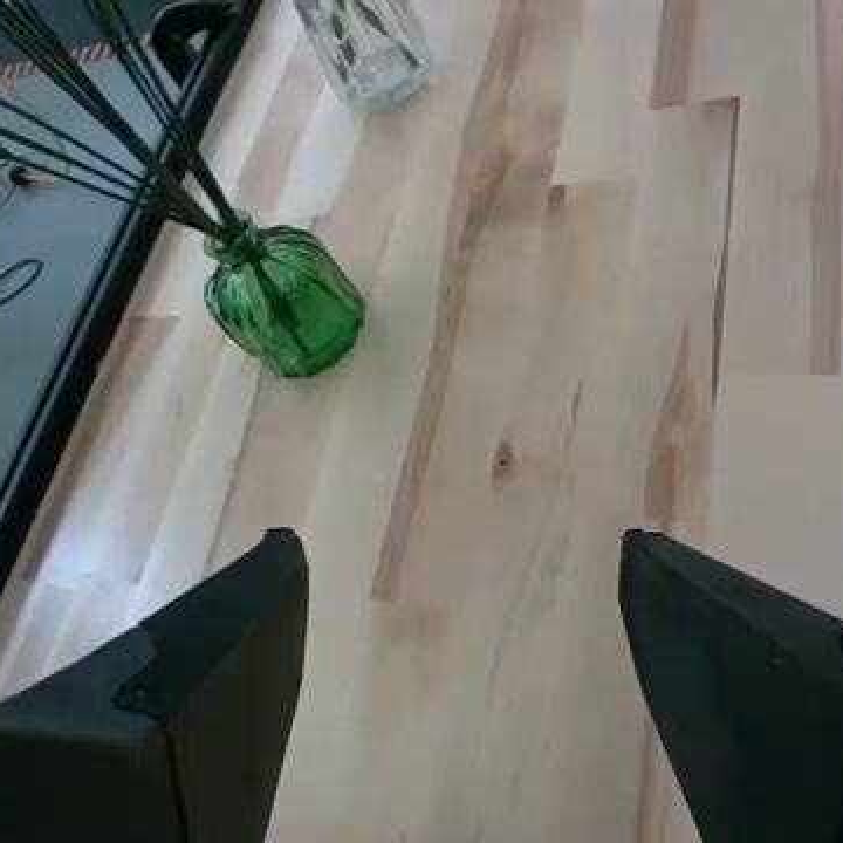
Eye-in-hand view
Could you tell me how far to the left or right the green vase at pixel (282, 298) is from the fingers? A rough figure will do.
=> 7 centimetres left
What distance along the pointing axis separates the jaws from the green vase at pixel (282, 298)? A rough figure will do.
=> Roughly 27 centimetres
